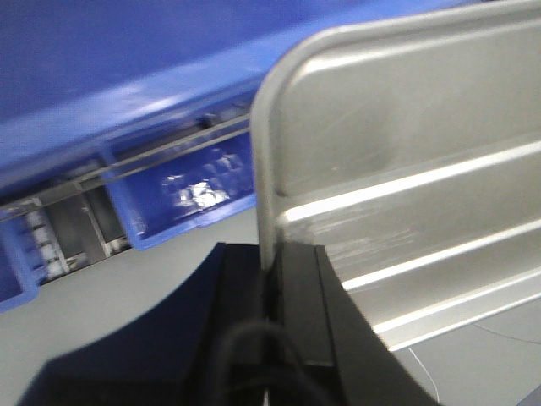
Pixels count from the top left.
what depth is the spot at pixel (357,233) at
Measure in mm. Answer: Approximately 149 millimeters.
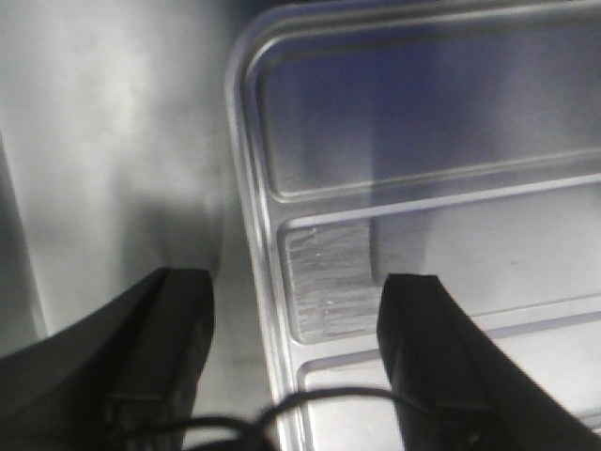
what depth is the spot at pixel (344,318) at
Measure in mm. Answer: Approximately 143 millimeters.
